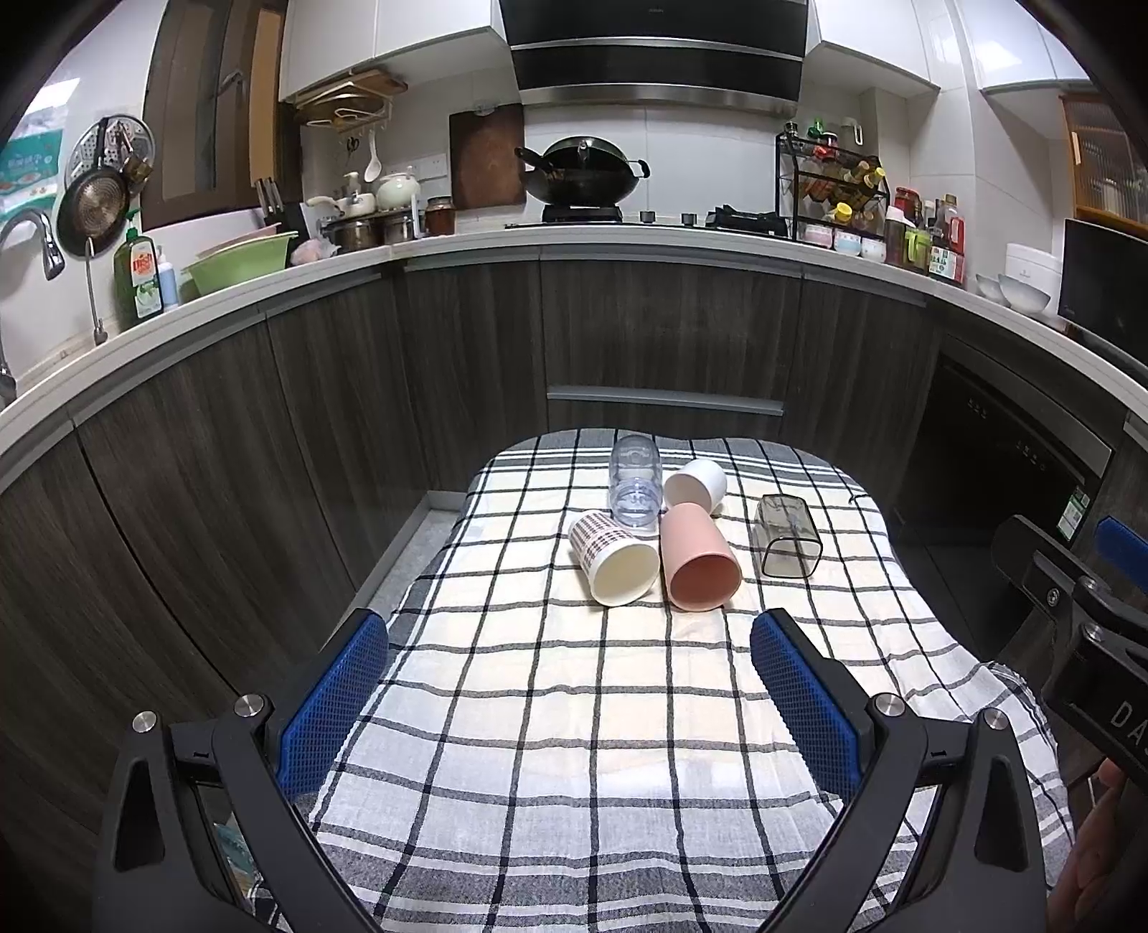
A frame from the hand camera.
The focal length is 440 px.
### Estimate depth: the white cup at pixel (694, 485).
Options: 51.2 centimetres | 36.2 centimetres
51.2 centimetres

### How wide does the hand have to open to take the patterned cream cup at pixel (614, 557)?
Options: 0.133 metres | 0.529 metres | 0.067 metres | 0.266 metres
0.067 metres

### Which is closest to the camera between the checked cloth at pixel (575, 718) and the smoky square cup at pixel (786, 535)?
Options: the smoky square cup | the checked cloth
the checked cloth

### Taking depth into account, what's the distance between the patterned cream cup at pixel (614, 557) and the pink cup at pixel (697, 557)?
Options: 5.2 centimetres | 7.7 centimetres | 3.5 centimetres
7.7 centimetres

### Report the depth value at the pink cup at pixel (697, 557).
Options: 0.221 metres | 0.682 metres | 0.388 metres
0.388 metres

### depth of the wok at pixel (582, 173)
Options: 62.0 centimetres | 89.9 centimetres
89.9 centimetres

